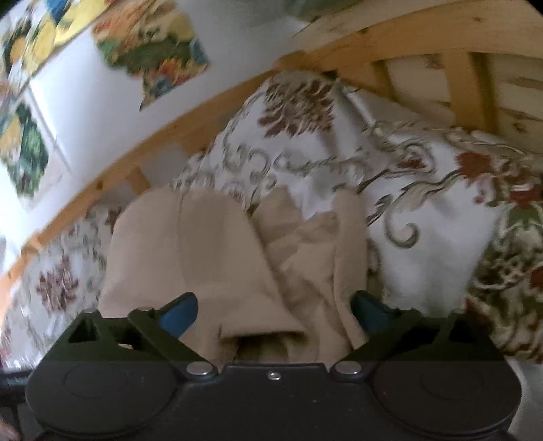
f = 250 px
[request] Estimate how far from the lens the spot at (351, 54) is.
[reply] ~33.6 centimeters
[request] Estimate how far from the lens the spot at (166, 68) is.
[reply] ~56.6 centimeters
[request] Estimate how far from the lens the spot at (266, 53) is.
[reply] ~60.1 centimeters
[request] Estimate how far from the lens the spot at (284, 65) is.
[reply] ~55.3 centimeters
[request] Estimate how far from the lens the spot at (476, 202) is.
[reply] ~10.8 centimeters
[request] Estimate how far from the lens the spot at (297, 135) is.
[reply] ~38.9 centimeters
